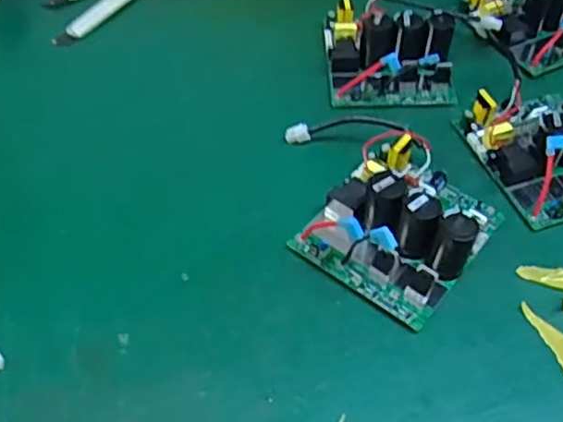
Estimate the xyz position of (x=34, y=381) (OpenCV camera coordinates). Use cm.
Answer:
(-16.5, 11.4, 43.3)

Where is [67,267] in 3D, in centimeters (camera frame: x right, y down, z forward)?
(-16.3, 4.3, 49.3)

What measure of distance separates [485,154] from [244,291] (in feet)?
0.818

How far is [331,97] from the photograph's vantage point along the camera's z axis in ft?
2.020

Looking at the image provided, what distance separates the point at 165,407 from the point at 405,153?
10.91 inches

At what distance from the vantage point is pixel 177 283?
483mm

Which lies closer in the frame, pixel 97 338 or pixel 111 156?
pixel 97 338

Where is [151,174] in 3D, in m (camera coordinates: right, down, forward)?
(-0.113, -0.032, 0.556)

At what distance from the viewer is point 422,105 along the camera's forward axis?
0.611m

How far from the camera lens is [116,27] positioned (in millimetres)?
698

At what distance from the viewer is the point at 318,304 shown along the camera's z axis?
466 mm

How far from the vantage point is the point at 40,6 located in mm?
709

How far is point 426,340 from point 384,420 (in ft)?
0.230

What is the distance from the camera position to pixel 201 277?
0.485 meters

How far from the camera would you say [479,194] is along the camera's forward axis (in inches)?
21.24

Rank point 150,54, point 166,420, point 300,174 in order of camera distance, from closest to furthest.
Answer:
point 166,420 < point 300,174 < point 150,54

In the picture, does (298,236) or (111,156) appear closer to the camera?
(298,236)

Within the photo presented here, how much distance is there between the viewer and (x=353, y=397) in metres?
0.424

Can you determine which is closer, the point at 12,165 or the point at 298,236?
the point at 298,236

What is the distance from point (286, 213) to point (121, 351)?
16.7 cm

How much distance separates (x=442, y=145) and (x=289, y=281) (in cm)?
20.5

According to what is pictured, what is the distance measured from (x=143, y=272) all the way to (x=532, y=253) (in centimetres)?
30.8

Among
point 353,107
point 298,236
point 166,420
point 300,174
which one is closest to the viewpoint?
point 166,420
